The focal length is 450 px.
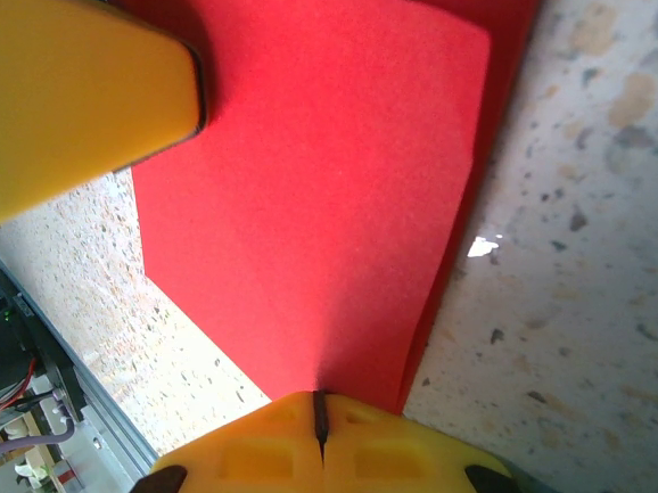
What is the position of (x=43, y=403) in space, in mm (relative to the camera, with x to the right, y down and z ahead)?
(-277, 152, 421)

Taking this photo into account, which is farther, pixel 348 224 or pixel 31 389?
pixel 31 389

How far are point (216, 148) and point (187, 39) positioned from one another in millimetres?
20

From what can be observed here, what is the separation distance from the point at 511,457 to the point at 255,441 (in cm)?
3.8

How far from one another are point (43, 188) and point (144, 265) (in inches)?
3.31

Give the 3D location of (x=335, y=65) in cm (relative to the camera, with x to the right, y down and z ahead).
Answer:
(0.1, -2.4, 5.9)

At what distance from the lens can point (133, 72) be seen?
67mm

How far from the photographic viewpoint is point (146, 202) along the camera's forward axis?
0.395ft

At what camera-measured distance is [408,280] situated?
0.064 metres

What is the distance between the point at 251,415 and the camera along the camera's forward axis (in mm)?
77

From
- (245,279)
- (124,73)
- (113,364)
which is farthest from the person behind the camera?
(113,364)

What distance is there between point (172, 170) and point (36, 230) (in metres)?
0.194

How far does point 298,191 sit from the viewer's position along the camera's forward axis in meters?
0.073

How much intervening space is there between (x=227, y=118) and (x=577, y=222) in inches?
2.32

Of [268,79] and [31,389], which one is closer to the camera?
[268,79]

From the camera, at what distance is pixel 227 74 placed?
7.5 cm

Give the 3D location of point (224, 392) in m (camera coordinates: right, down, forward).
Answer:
(-0.031, 0.044, 0.132)

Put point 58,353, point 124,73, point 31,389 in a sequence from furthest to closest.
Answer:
point 31,389
point 58,353
point 124,73

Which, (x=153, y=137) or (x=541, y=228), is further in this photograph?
(x=153, y=137)

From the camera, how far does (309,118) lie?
0.066 m

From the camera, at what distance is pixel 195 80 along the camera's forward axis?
2.95 inches

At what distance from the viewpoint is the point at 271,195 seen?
0.079 metres
